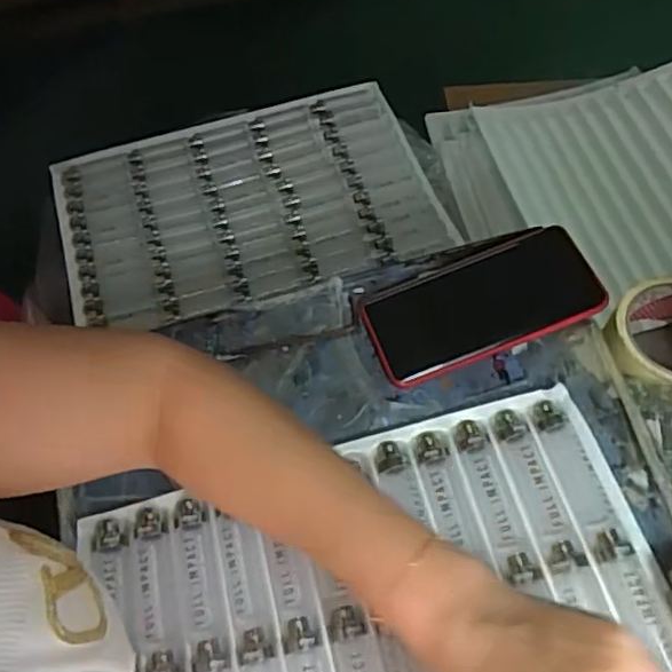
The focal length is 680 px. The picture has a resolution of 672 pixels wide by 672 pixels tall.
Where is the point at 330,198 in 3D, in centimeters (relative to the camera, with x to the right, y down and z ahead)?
(-0.8, -17.8, 87.5)

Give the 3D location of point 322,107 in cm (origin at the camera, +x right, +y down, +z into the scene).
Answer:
(-1.9, -32.0, 93.9)

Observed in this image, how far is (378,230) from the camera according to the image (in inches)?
33.04

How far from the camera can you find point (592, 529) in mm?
415

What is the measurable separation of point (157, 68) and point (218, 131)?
107.4 centimetres

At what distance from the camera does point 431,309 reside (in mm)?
505

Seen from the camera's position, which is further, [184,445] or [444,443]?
[444,443]

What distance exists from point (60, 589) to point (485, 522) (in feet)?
0.796

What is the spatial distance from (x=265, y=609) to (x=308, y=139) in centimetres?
67.2

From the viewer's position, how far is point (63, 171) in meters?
0.891

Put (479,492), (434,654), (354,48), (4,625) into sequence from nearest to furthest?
(4,625) < (434,654) < (479,492) < (354,48)

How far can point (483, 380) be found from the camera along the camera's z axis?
0.481 metres

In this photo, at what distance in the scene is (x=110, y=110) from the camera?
1.774 meters

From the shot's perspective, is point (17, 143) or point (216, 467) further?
point (17, 143)

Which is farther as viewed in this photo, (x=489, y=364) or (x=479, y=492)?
(x=489, y=364)

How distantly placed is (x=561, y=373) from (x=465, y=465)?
0.100m

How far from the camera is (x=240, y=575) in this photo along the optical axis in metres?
0.410

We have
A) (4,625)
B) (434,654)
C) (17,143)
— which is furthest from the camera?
(17,143)

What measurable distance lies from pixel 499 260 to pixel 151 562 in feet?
1.053

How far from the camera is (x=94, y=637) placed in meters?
0.287

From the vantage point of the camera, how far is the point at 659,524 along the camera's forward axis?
0.425 metres

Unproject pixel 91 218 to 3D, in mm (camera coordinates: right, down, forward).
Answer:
(-311, -150, 848)

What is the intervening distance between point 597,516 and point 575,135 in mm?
663
